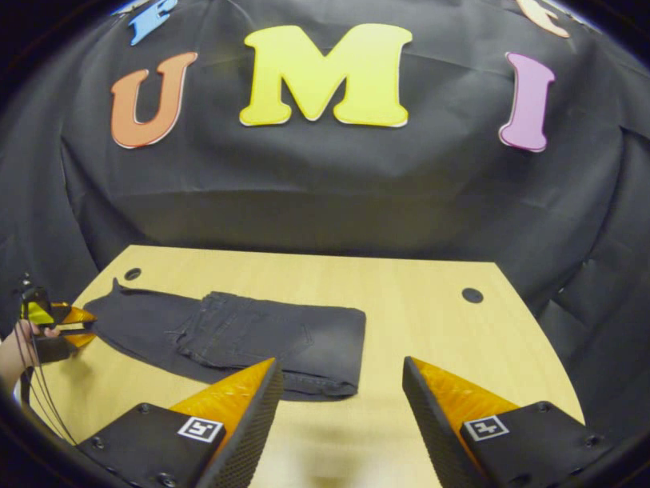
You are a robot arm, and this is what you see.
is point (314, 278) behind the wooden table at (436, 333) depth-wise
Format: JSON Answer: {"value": true}
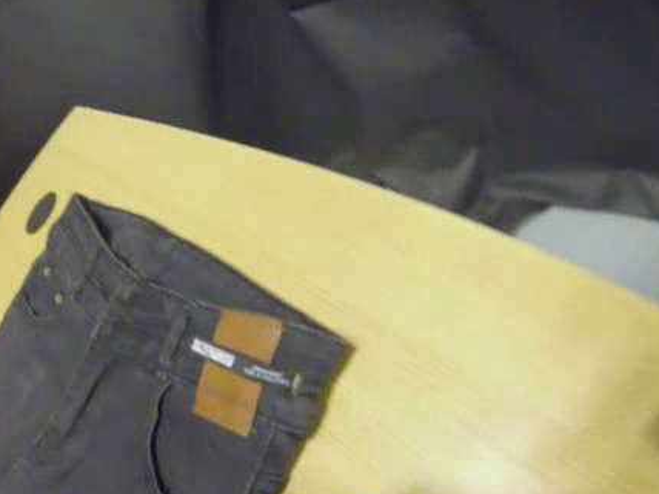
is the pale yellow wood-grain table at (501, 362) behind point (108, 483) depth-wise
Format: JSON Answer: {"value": false}
